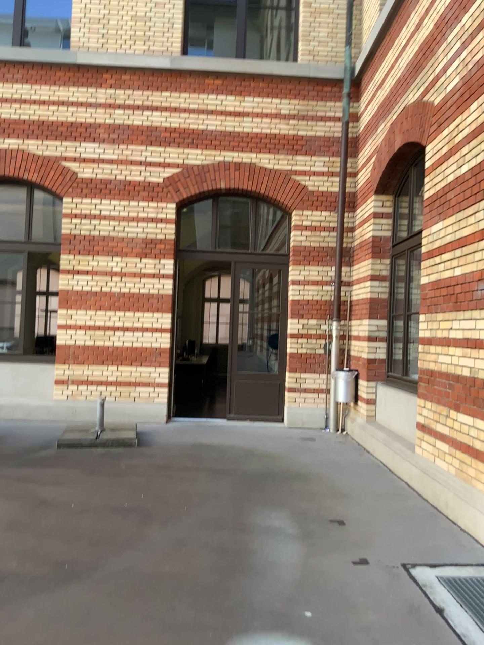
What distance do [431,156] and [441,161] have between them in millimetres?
172

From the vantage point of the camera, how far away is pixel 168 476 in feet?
16.0

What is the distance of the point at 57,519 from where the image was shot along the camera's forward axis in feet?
12.3

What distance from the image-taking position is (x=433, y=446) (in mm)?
4535

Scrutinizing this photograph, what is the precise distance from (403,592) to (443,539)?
33.5 inches

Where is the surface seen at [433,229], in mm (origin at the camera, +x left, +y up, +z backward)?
(-1655, 794, -4648)

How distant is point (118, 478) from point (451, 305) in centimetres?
320

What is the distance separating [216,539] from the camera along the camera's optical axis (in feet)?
11.5

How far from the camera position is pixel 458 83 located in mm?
4285

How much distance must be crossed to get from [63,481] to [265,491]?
173cm

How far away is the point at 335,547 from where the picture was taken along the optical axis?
3414 mm

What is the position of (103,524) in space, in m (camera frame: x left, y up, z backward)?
(0.97, -1.41, -3.70)

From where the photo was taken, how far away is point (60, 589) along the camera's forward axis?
2.79m

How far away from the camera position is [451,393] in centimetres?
423

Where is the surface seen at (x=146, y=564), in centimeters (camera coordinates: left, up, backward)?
(56, -142, -312)

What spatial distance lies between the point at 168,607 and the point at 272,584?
1.92 ft

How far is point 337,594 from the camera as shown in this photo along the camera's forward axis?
110 inches
